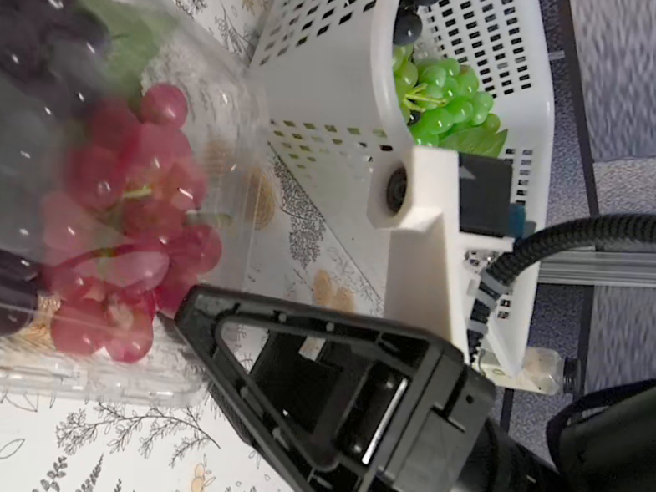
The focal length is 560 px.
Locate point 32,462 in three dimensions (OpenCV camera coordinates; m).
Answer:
(-0.121, 0.084, 0.209)

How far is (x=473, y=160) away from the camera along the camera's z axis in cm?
23.4

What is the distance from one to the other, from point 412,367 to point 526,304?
368mm

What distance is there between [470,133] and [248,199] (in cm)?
24.4

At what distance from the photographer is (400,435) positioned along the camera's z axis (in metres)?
0.18

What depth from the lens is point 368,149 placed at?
305 millimetres

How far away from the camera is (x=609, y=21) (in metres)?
0.65

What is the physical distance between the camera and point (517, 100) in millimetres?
586

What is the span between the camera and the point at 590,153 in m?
0.82

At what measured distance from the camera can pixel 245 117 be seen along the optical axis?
335mm

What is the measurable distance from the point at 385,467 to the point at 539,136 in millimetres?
472

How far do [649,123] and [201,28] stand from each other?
0.62 metres

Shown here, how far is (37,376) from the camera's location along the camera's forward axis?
0.691 feet

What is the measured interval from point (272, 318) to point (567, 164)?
72.5cm

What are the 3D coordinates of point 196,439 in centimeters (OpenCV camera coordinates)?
(-7.3, 10.1, 30.6)

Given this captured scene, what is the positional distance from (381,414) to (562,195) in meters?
0.78

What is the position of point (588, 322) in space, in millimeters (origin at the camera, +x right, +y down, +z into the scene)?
(362, 106, 975)

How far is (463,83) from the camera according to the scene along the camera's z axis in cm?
48.4
